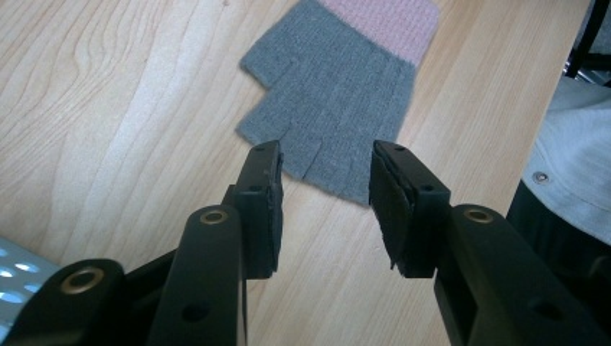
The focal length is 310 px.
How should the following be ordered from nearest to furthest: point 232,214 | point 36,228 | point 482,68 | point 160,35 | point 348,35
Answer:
point 232,214 < point 36,228 < point 160,35 < point 348,35 < point 482,68

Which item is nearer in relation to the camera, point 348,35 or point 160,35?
point 160,35

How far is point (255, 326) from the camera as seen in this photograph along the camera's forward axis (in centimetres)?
17.3

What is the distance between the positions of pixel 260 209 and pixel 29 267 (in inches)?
5.21

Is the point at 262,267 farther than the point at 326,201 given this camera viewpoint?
No

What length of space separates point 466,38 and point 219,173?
0.664 feet

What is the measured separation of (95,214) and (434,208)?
0.557 ft

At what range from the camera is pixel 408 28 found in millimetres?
221

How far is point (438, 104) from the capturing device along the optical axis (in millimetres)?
217

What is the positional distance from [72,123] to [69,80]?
0.025 meters

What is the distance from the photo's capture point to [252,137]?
18.4 cm

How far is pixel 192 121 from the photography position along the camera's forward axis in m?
0.183

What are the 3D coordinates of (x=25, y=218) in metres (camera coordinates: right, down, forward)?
(-0.144, 0.023, 0.159)

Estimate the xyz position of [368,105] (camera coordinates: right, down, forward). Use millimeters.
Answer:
(41, -44, 204)

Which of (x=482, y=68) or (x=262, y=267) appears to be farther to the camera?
(x=482, y=68)

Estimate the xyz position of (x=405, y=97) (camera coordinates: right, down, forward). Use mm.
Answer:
(68, -52, 212)

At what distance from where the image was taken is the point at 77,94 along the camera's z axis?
0.173 metres

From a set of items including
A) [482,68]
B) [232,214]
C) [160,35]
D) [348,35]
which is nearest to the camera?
[232,214]

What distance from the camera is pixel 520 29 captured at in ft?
0.794

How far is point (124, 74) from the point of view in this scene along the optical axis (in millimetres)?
179

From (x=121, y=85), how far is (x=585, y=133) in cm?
32.3

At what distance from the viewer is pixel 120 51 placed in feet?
0.594

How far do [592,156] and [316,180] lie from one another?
0.707 feet
